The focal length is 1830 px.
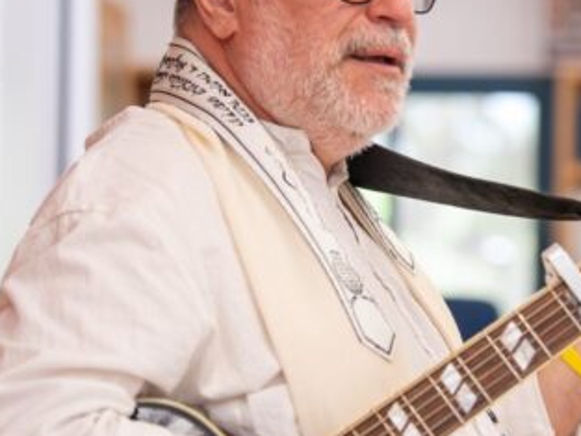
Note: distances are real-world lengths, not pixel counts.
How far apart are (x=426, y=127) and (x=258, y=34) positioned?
4.88m

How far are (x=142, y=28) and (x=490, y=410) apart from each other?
495 cm

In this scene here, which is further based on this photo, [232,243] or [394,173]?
[394,173]

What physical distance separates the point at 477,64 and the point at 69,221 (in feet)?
16.6

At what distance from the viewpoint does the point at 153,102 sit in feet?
5.73

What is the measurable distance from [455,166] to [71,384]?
5.24m

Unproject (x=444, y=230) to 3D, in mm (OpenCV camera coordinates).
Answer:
(554, 47, 6590)

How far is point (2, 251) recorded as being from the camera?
3.42 meters

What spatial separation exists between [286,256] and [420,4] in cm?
35

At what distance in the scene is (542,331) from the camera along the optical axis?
1.60 metres

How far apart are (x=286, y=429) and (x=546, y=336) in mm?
244

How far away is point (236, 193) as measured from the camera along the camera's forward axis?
1.63 meters

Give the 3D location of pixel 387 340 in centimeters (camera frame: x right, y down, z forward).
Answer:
(9, 11, 167)

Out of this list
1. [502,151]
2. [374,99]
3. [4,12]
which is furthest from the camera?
[502,151]

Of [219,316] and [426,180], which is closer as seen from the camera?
[219,316]

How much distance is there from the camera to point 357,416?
62.3 inches

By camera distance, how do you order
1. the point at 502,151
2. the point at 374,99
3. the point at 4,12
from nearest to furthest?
the point at 374,99, the point at 4,12, the point at 502,151

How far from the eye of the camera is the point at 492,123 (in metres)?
6.53

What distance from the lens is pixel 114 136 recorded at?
1635 mm

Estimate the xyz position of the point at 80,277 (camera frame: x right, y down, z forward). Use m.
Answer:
(-0.16, 0.05, 1.46)

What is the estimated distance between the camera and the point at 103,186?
1.54m

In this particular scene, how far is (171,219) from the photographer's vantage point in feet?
5.04
